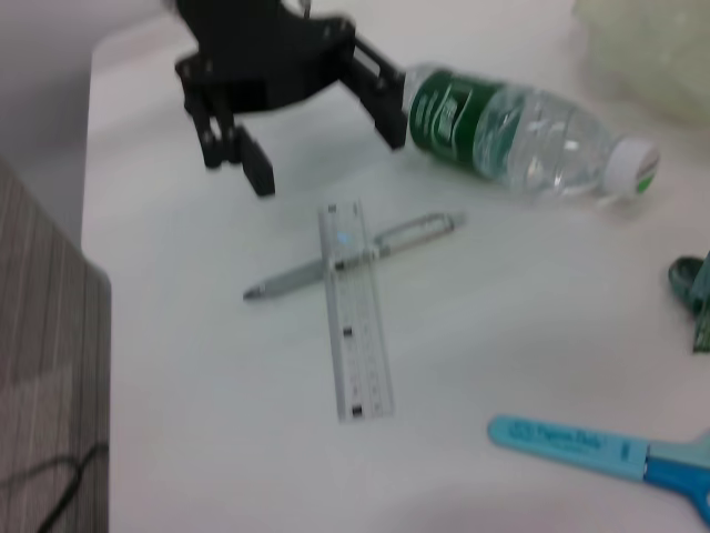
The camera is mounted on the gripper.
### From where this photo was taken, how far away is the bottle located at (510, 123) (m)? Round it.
About 0.40m.

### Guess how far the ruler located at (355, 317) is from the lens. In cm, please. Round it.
The depth is 39cm.

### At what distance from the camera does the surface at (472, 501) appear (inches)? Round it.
12in or so.

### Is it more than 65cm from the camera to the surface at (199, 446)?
no

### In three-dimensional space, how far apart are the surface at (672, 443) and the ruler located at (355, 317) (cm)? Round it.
18cm

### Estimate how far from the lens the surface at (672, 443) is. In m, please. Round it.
0.29m from the camera.

